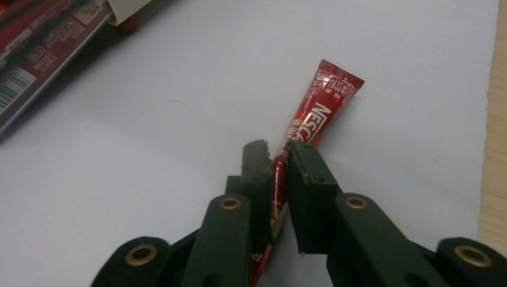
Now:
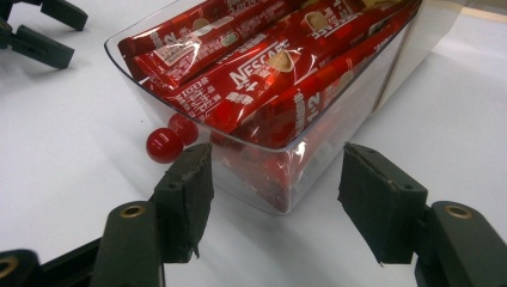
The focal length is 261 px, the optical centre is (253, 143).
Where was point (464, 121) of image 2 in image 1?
[230, 16]
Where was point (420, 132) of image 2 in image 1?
[185, 33]
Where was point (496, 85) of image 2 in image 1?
out of view
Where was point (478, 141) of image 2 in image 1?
[233, 31]
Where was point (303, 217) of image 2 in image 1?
[43, 123]
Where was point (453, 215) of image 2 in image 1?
on the gripper
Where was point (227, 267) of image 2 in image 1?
out of view
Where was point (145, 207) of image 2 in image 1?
on the gripper
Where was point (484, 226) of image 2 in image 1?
on the gripper
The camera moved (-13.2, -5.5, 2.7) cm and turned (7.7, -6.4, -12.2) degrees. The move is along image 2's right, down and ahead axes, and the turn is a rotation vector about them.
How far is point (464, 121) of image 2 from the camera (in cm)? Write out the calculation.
Same point in image 1: (230, 16)
Lens distortion: small
Without the rotation = (230, 16) rotated by (-7.7, 6.4, 12.2) degrees = (282, 58)
Parallax in x = 282 − 464 = -182 px
Pixels from centre = 282 − 253 = 29 px
Depth = (focal length × move right − pixels from centre × move ahead) ÷ parallax = (261 × (-13.2) − 29 × 2.7) ÷ (-182) = (-3445.2 − 78.3) ÷ (-182) = -3523.5 ÷ (-182) = 19.4 cm
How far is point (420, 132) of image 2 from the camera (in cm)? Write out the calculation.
Same point in image 1: (185, 33)
Lens distortion: small
Without the rotation = (185, 33) rotated by (-7.7, 6.4, 12.2) degrees = (237, 66)
Parallax in x = 237 − 420 = -183 px
Pixels from centre = 237 − 253 = -16 px
Depth = (focal length × move right − pixels from centre × move ahead) ÷ parallax = (261 × (-13.2) − (-16) × 2.7) ÷ (-183) = (-3445.2 − (-43.2)) ÷ (-183) = -3402 ÷ (-183) = 18.6 cm
